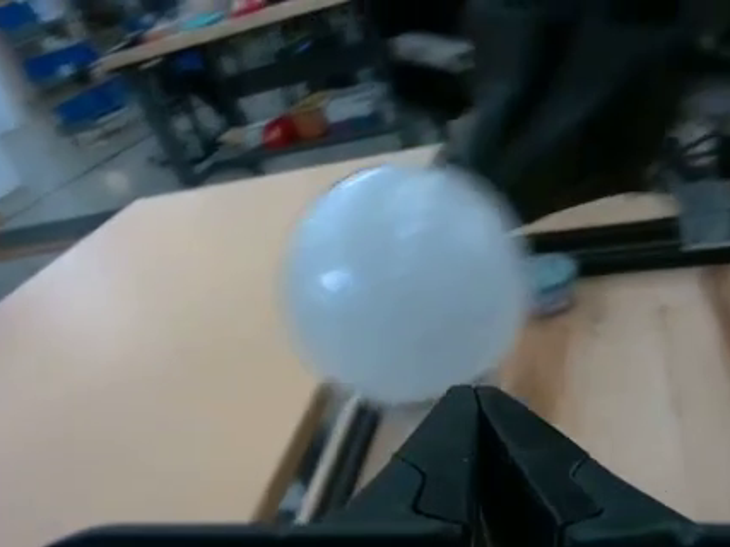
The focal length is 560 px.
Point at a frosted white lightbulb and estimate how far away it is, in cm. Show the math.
Location: (406, 291)
Edge pixels: (406, 168), (406, 400)
Size in pixels = 400 - 168 = 232 px
True size ≈ 5.8 cm
Depth = focal length × true size / size in pixels = 560 × 5.8 / 232 = 14.0 cm
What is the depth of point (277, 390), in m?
0.552
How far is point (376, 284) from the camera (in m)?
0.130
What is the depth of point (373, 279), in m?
0.130
